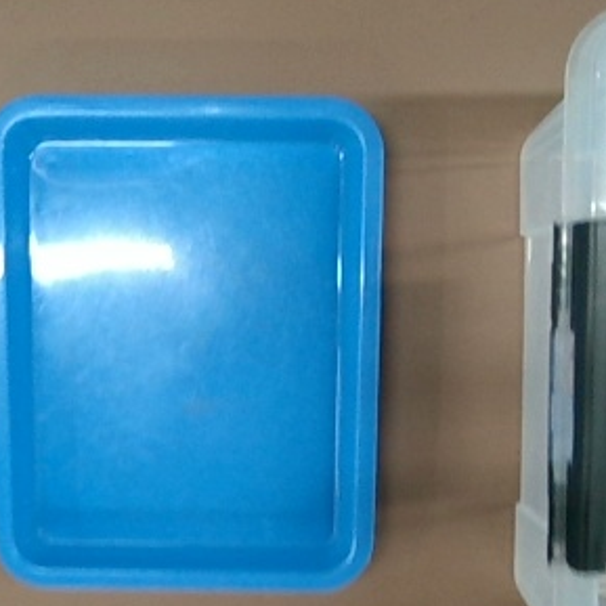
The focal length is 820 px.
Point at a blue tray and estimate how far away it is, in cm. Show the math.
Position in the image: (187, 365)
Endpoints: (184, 97), (184, 588)
Span in the image = 588 - 97 = 491 px
Real span: about 33.2 cm
Distance from the camera = focal length * real span / span in the image = 820 * 33.2 / 491 = 55.4 cm
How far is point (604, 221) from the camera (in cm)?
38.9
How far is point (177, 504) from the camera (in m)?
0.587
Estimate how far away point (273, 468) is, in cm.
58.3
